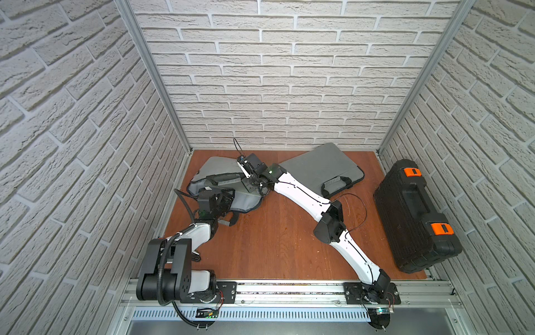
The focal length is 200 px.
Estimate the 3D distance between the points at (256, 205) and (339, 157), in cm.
58.3
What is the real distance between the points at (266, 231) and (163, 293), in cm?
52.8
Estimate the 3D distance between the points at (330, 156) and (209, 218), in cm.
76.9
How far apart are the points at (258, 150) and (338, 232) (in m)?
0.75
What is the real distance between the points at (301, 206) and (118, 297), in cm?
73.9
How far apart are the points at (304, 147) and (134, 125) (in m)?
0.88
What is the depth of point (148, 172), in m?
0.88
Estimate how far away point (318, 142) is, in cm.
123.3
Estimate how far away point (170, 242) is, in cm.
45.9
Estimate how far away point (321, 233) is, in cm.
61.9
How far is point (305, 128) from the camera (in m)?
1.16
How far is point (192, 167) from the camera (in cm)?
115.9
